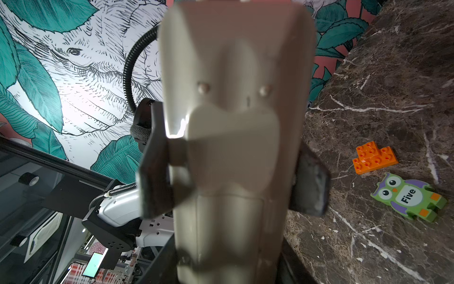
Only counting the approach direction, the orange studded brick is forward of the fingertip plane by 19.9cm.
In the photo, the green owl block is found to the right of the gripper.
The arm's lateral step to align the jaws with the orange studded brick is 29.1cm right.
